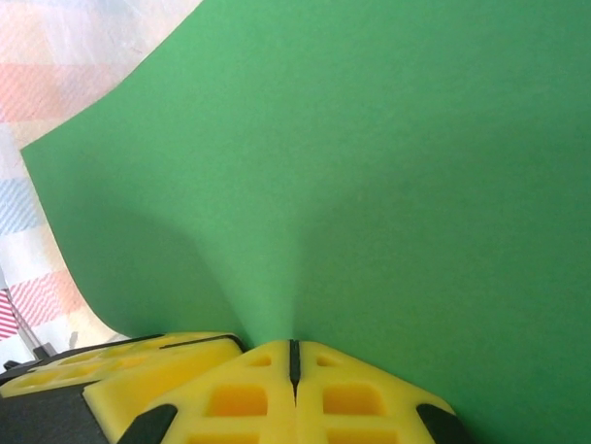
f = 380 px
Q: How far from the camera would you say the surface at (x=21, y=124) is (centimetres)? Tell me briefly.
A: Somewhere near 23.2 centimetres.
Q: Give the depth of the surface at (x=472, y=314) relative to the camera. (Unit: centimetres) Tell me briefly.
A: The depth is 6.5 centimetres.
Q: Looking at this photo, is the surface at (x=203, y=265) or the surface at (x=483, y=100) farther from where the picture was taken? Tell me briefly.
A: The surface at (x=203, y=265) is deeper.
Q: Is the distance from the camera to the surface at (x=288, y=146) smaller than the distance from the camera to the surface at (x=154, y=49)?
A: Yep
